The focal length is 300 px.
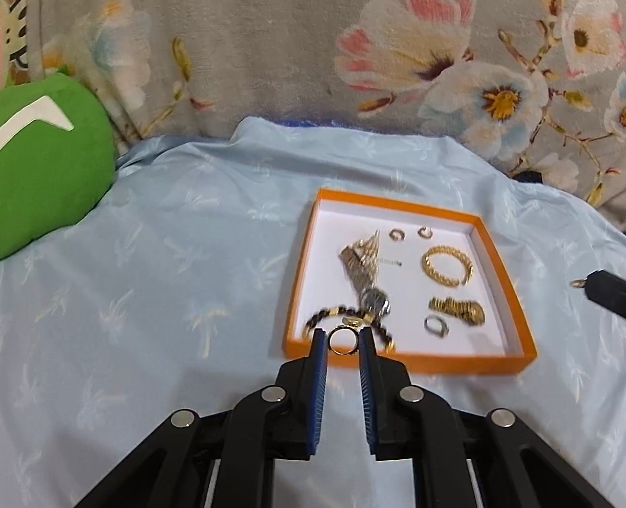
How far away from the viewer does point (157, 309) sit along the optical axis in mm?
230

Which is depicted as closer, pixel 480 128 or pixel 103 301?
pixel 103 301

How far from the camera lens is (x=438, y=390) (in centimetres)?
19.7

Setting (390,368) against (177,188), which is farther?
(177,188)

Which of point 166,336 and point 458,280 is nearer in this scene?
point 166,336

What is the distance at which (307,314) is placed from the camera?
0.246 meters

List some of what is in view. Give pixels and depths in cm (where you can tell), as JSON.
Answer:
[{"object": "orange tray", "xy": [508, 284], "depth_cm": 25.3}, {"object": "gold bangle", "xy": [447, 265]}, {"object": "grey floral blanket", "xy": [391, 65], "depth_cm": 33.6}, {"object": "green round cushion", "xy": [20, 176]}, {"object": "gold ring", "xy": [342, 338]}]

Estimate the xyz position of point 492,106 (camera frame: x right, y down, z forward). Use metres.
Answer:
(0.266, -0.228, 0.355)

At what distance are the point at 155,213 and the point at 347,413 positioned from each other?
28.7 cm

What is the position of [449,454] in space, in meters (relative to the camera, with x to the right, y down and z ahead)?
(0.028, 0.044, 0.049)

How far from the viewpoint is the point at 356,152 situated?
38.0 centimetres

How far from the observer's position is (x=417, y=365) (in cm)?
19.8

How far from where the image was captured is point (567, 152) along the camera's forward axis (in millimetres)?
388

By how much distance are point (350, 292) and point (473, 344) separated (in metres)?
0.123

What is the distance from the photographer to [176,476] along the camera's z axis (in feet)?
0.148

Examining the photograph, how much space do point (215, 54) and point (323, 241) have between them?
11.72 inches

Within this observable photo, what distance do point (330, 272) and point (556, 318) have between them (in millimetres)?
267

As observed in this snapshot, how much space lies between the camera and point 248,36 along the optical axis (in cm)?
31.1
